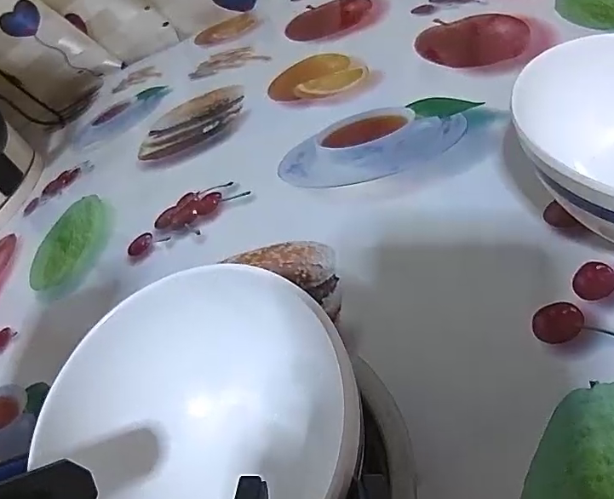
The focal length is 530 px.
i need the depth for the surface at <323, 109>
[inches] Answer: About 13.5 in
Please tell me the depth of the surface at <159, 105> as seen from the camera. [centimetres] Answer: About 46.5 cm
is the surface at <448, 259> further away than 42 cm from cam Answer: No
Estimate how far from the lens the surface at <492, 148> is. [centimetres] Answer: About 25.9 cm
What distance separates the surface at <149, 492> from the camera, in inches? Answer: About 6.4 in
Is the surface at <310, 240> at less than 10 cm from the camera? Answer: No
